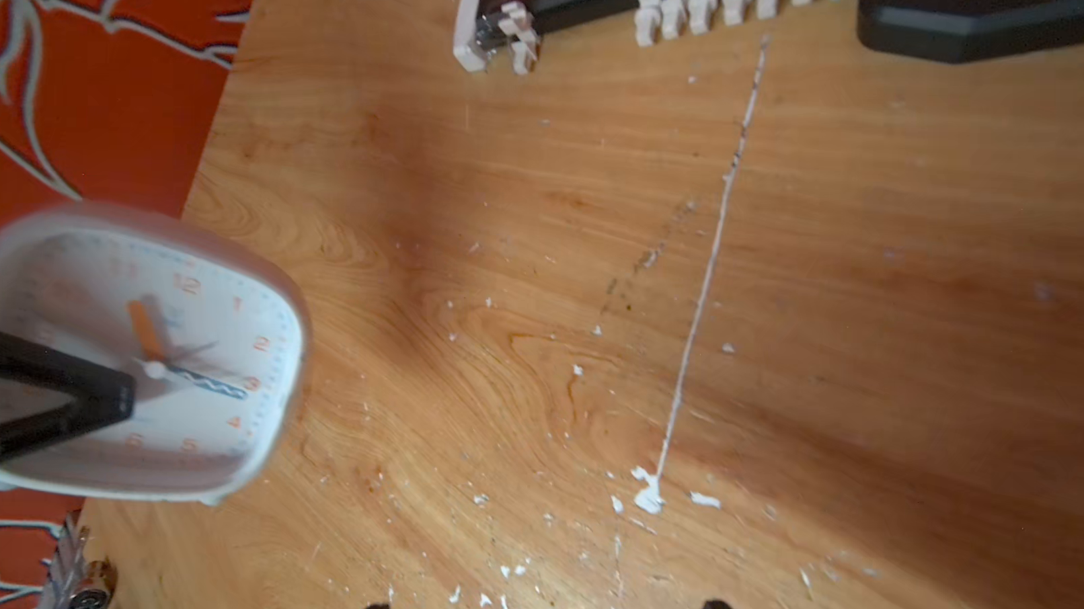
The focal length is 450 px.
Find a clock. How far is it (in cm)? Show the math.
Location: (119, 286)
Opposite edges: (120, 497), (142, 213)
Size in the image = √((142 - 120)² + (497 - 213)²) = 285 px
Real size ≈ 10.7 cm
Depth = focal length · real size / size in the image = 450 · 10.7 / 285 = 16.9 cm
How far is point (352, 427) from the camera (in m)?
0.279
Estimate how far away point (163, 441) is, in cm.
19.5
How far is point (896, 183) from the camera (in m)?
0.152
